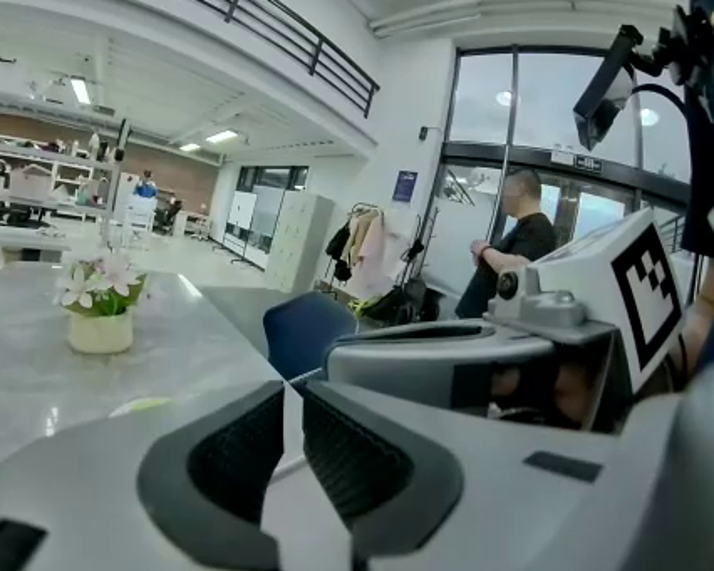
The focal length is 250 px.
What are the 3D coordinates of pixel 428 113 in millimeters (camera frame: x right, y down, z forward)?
(1170, -2501, 3334)

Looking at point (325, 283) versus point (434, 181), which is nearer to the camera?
point (434, 181)

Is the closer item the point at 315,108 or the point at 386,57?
the point at 315,108

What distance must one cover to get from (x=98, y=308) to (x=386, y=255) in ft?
10.955

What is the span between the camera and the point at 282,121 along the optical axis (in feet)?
11.512

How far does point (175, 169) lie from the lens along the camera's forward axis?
15.189 ft

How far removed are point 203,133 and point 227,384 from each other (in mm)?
5510

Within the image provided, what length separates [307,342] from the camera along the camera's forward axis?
2.712ft

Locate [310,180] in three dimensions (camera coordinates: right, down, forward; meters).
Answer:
(-0.843, -2.071, 4.630)

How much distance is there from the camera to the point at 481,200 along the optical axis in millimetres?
3248

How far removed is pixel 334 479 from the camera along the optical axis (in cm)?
8.9

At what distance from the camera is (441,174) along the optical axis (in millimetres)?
3533

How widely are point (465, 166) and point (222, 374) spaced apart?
12.761 feet

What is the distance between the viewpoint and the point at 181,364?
0.405 metres

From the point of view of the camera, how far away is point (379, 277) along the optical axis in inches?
138.49

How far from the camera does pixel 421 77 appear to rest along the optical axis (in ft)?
10.929

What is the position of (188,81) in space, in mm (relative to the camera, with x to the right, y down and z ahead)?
(-2093, -2753, 2231)

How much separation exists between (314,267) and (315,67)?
3118 mm

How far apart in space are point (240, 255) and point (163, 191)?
2566mm

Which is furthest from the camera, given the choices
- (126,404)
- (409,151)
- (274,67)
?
(409,151)

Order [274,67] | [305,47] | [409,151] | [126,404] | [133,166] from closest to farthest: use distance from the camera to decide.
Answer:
1. [126,404]
2. [274,67]
3. [305,47]
4. [409,151]
5. [133,166]

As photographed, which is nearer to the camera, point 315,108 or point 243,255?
point 315,108

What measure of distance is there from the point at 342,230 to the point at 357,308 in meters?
1.143
